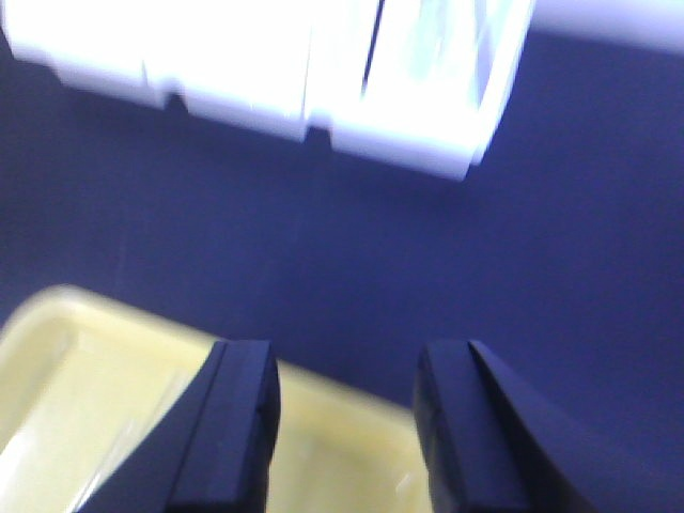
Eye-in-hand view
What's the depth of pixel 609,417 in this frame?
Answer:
34.5 centimetres.
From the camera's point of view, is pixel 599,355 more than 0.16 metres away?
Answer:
Yes.
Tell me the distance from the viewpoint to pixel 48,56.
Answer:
53.8 centimetres.
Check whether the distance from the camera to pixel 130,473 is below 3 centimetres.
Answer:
No.
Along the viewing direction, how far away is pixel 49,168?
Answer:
49.3 centimetres.
